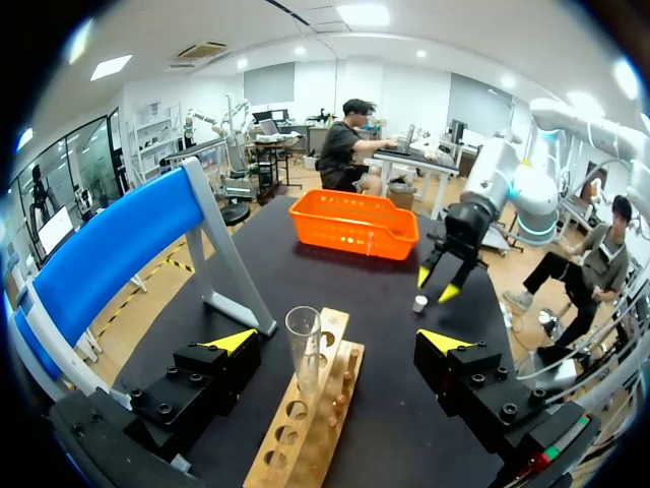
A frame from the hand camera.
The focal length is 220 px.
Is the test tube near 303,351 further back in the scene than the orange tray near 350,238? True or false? false
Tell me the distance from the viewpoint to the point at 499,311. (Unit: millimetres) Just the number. 362
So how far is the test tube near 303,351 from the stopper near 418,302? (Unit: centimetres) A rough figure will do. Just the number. 29
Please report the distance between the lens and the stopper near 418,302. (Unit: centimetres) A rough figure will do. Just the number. 36
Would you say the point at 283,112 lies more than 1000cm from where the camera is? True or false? false
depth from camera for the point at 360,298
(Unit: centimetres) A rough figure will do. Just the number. 40
